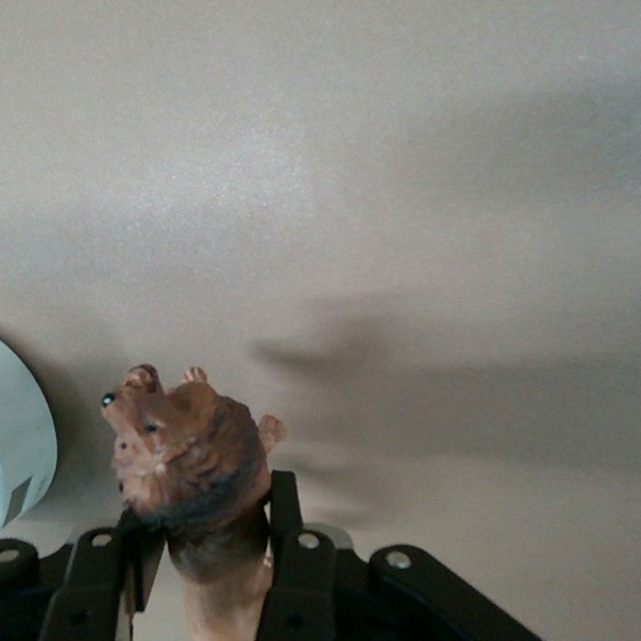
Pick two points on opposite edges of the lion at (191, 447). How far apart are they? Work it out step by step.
True size ≈ 6.0 cm
Edge pixels: (184, 593), (196, 367)
Apparent size = sqrt((196 - 184)^2 + (593 - 367)^2) = 226 px
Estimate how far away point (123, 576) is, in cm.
10.7
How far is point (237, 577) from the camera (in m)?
0.131
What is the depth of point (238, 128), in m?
0.190
